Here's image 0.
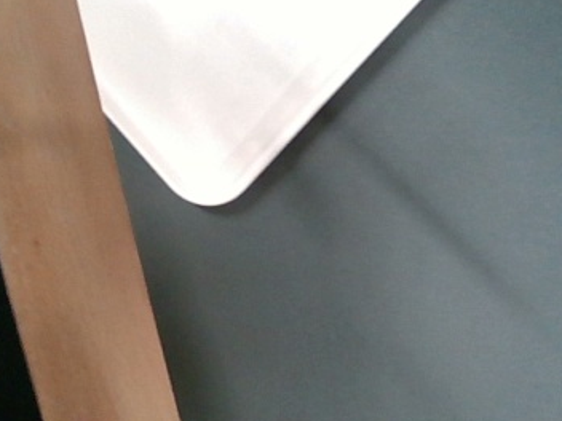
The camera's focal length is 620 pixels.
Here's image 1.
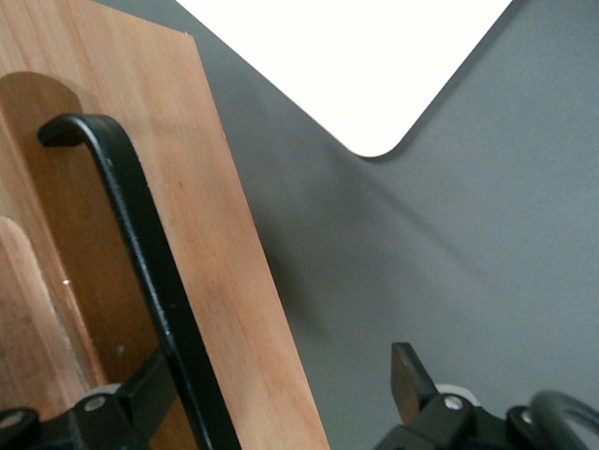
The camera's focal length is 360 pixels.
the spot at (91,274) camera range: 13.2 cm
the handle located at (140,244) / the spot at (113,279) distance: 3.6 cm
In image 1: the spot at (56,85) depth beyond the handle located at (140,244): 2.2 cm
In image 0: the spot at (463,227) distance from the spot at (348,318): 8.4 cm
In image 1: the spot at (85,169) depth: 13.7 cm
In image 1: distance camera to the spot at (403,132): 33.1 cm
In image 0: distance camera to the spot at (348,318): 36.2 cm
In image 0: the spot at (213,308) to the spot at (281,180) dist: 9.6 cm
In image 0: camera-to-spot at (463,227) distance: 33.3 cm
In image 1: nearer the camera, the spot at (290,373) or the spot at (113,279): the spot at (113,279)
